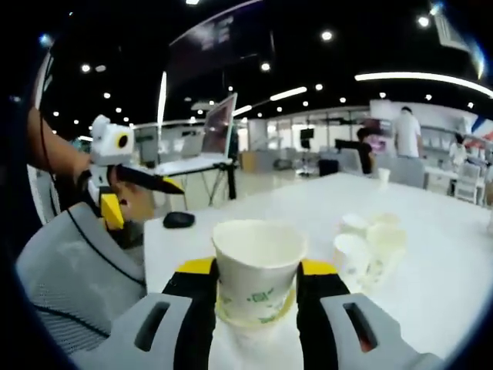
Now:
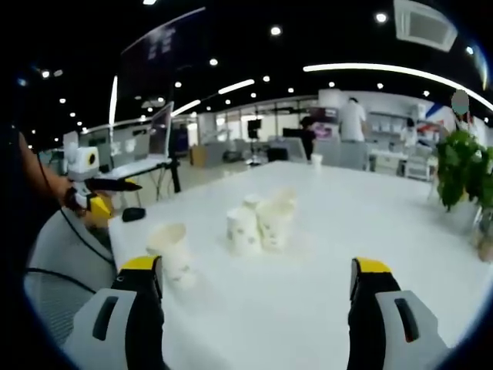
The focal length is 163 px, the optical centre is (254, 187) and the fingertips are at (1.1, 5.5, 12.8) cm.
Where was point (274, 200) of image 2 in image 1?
[379, 226]
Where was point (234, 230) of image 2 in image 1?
[345, 269]
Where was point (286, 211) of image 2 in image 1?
[399, 243]
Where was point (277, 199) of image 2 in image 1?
[382, 225]
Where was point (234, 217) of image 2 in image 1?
[344, 251]
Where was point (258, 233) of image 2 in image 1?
[365, 270]
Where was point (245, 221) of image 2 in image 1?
[359, 258]
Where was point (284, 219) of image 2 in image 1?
[396, 253]
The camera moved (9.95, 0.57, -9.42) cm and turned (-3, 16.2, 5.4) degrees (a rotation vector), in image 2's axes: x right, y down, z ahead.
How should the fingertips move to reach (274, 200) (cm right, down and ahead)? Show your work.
Same point in image 1: (379, 226)
Lens distortion: too large to triangulate
Estimated depth ≈ 35.9 cm
Right of the camera ≈ 4.5 cm
Down from the camera ≈ 2.7 cm
Offset = (right, down, depth) - fingertips = (4.5, 2.7, 35.9) - (1.1, 5.5, 12.8) = (3.4, -2.8, 23.1) cm
Between the fingers? no
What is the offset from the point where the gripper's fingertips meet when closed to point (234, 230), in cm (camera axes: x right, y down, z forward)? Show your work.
Same point in image 1: (345, 269)
Lens distortion: too large to triangulate
Estimated depth ≈ 28.0 cm
Right of the camera = (x - centre x) · depth / focal length = (234 - 254) · 28.0 / 163 = -3.4 cm
Down from the camera = (y - centre y) · depth / focal length = (230 - 187) · 28.0 / 163 = 7.4 cm
Offset = (right, down, depth) - fingertips = (-3.4, 7.4, 28.0) - (1.1, 5.5, 12.8) = (-4.5, 1.9, 15.2) cm
Between the fingers? no
